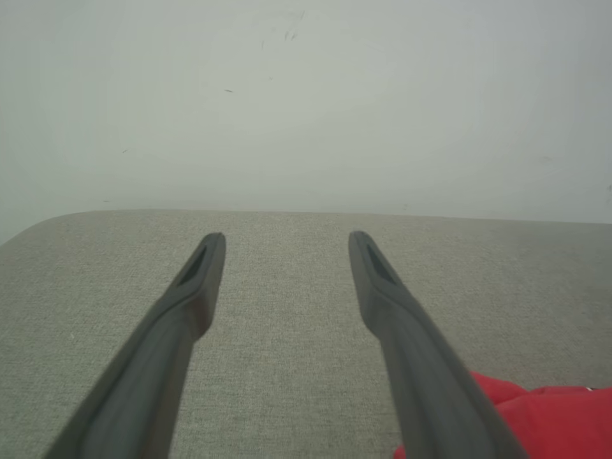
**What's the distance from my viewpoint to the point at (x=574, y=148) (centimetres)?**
Roughly 63.9 cm.

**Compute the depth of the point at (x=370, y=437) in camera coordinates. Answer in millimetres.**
The point at (x=370, y=437) sits about 210 mm away.

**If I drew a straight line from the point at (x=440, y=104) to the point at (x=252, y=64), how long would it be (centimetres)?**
About 35.2 cm, straight-line.

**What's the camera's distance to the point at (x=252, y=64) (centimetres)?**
I'd estimate 52.8 cm.

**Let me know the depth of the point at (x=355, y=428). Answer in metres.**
The depth is 0.214 m.

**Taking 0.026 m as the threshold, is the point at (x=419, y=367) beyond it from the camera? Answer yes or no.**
yes

